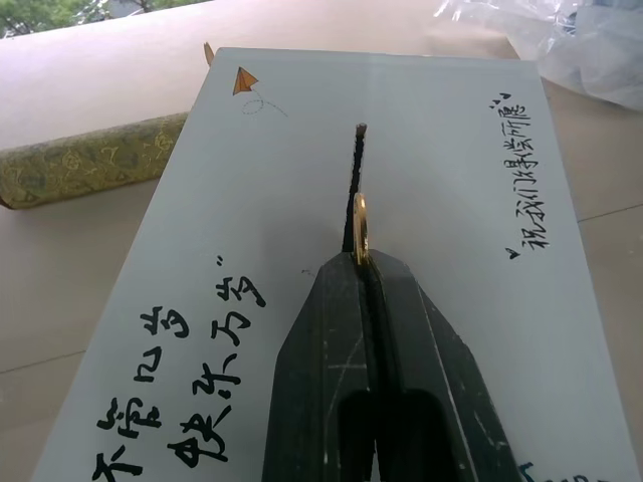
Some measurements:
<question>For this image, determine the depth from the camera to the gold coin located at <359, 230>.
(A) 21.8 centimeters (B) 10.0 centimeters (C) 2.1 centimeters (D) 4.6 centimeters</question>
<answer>(B) 10.0 centimeters</answer>
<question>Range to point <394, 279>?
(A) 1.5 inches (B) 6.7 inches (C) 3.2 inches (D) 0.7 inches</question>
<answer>(C) 3.2 inches</answer>
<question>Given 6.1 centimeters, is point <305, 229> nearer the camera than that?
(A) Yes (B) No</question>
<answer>(B) No</answer>
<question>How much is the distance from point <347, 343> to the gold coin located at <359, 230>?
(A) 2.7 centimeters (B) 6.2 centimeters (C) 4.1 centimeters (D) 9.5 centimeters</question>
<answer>(C) 4.1 centimeters</answer>
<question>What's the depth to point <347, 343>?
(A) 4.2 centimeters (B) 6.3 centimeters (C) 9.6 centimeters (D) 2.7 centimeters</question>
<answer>(B) 6.3 centimeters</answer>
